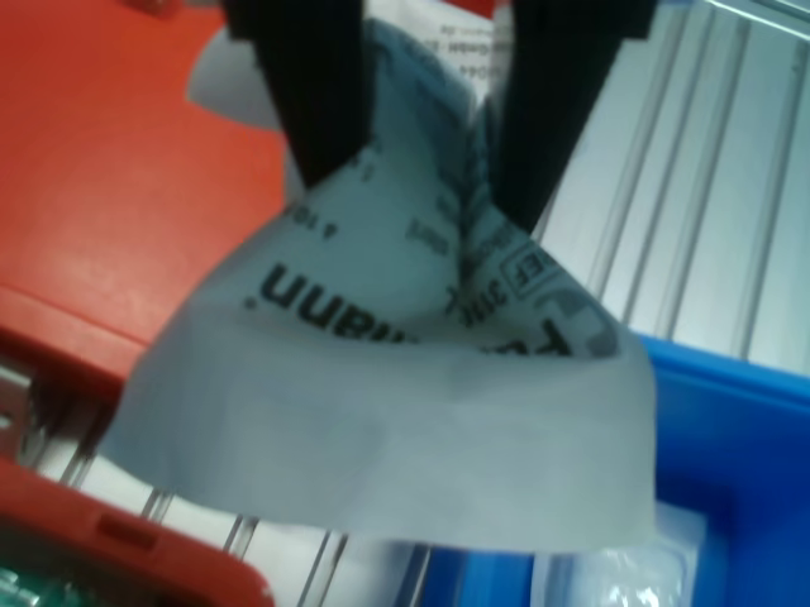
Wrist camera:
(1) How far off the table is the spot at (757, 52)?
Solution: It's 0.0 cm up.
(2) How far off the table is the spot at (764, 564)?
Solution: Its height is 3.4 cm.
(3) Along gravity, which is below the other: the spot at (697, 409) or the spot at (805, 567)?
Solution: The spot at (805, 567) is lower.
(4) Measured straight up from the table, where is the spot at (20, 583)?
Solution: Its height is 2.5 cm.
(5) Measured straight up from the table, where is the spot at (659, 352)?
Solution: Its height is 12.7 cm.
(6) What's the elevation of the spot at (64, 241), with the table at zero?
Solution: Its height is 0.0 cm.
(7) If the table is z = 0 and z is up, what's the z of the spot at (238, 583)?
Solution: It's 7.4 cm up.
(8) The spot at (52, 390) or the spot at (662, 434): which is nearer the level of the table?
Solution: The spot at (52, 390) is lower.
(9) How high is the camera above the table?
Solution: It's 36.3 cm up.
